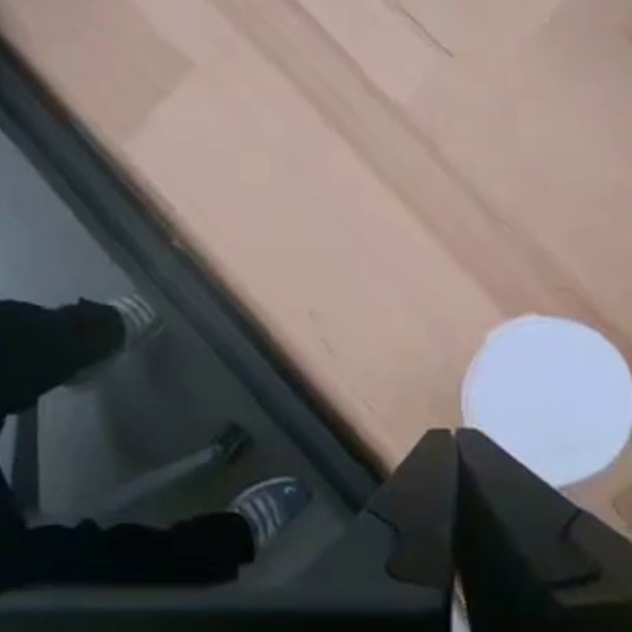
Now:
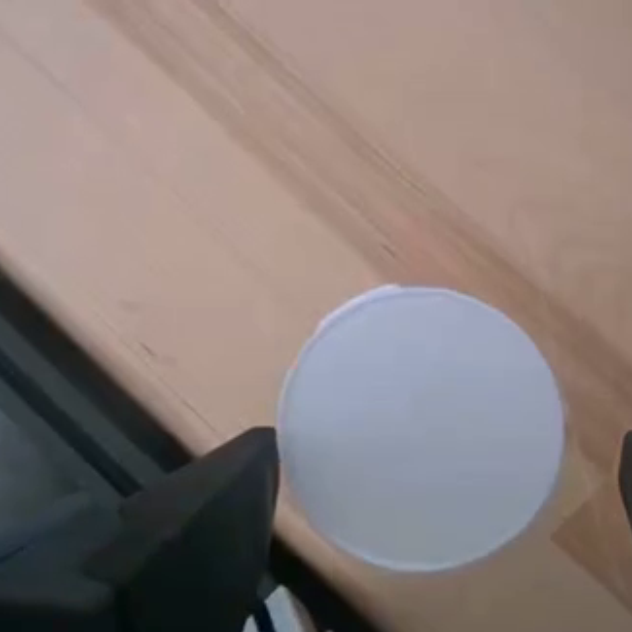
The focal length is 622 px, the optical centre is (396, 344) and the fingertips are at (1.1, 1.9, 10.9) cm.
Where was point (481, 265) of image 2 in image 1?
[571, 305]
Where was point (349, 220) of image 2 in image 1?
[480, 267]
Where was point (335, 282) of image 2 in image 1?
[468, 309]
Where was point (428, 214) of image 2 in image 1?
[537, 267]
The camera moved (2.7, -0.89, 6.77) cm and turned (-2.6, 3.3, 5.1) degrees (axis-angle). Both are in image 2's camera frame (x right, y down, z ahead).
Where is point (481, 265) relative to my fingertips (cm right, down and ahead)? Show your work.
Match in image 1: (571, 305)
Lens distortion: small
Without the rotation = (571, 305) rotated by (2.6, -3.3, -5.1) degrees = (528, 264)
Disparity in x = 528 - 481 = 47 px
Pixels from centre = 528 - 396 = 132 px
Depth = (focal length × move right - pixels from centre × move ahead) / disparity = (622 × 2.7 - 132 × 6.77) / 47 = (1679.4 - 893.64) / 47 = 785.76 / 47 = 16.7 cm
Right of the camera = (x - centre x) × depth / focal length = (481 - 396) × 16.7 / 622 = 2.3 cm
Down from the camera = (y - centre y) × depth / focal length = (265 - 344) × 16.7 / 622 = -2.1 cm
From the fingertips = (right, down, depth) - fingertips = (2.3, -2.1, 16.7) - (1.1, 1.9, 10.9) = (1.2, -4.0, 5.8) cm
Between the fingers? no
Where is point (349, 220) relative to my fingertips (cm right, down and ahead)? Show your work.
Match in image 1: (480, 267)
Lens distortion: small
Without the rotation = (480, 267) rotated by (2.6, -3.3, -5.1) degrees = (436, 233)
Disparity in x = 436 - 349 = 87 px
Pixels from centre = 436 - 396 = 40 px
Depth = (focal length × move right - pixels from centre × move ahead) / disparity = (622 × 2.7 - 40 × 6.77) / 87 = (1679.4 - 270.8) / 87 = 1408.6 / 87 = 16.2 cm
Right of the camera = (x - centre x) × depth / focal length = (349 - 396) × 16.2 / 622 = -1.2 cm
Down from the camera = (y - centre y) × depth / focal length = (220 - 344) × 16.2 / 622 = -3.2 cm
From the fingertips = (right, down, depth) - fingertips = (-1.2, -3.2, 16.2) - (1.1, 1.9, 10.9) = (-2.3, -5.1, 5.3) cm
Between the fingers? no
